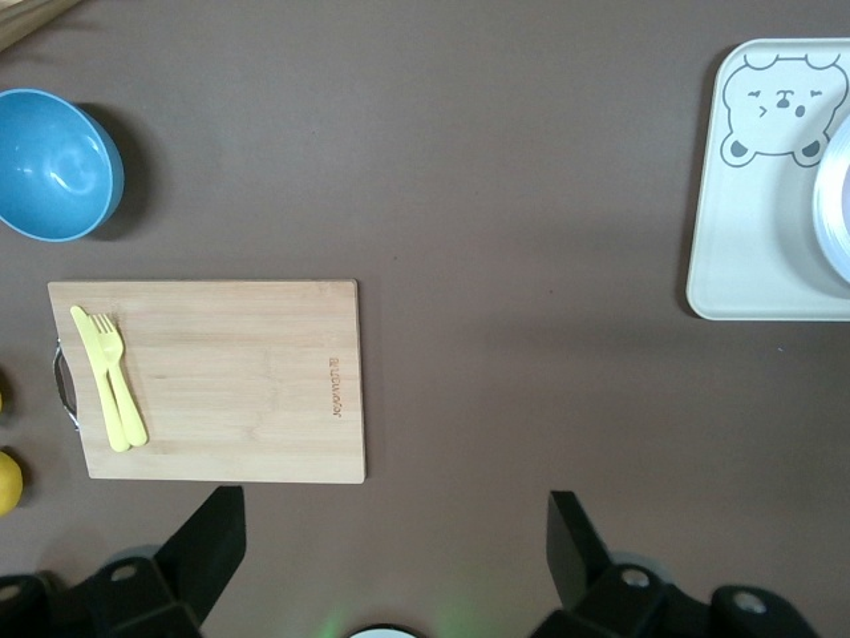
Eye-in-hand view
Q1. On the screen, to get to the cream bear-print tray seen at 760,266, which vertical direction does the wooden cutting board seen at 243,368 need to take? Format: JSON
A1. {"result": "up"}

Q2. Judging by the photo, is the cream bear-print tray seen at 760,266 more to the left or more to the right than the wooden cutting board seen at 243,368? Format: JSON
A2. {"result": "right"}

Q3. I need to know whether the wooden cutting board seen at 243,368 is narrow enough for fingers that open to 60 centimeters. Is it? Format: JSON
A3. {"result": true}

